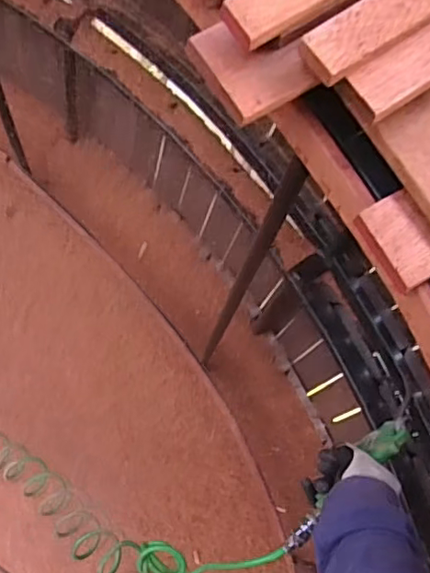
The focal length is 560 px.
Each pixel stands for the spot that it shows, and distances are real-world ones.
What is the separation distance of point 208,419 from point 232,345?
175mm

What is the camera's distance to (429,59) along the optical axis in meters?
0.429

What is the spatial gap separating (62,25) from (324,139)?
84.5cm

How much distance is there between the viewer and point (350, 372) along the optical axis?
1042 mm

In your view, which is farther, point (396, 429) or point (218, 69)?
point (396, 429)

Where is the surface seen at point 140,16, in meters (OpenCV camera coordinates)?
(-0.144, -0.457, 1.164)

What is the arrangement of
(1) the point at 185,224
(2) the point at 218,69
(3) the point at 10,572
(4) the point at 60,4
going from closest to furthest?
1. (2) the point at 218,69
2. (3) the point at 10,572
3. (4) the point at 60,4
4. (1) the point at 185,224

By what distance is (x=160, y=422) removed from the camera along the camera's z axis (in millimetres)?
1161

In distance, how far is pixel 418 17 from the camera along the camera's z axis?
16.74 inches

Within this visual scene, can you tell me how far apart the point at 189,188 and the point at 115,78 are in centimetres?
24.8

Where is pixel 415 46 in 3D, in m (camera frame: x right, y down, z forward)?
(0.127, -0.144, 0.432)

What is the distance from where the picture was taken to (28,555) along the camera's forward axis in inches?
40.15

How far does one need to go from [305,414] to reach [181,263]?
0.435 m

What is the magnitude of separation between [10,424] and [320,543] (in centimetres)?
81.4

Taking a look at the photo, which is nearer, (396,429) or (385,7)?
(385,7)

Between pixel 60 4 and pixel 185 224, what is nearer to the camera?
pixel 60 4

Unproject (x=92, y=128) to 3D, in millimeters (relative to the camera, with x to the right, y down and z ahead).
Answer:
(-275, -319, 1330)

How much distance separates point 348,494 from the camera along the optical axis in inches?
21.16

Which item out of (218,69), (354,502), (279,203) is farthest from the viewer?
(279,203)

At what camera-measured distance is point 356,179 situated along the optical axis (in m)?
0.451

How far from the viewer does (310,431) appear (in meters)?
1.182

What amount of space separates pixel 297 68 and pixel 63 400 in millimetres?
922

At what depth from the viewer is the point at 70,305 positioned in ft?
4.076
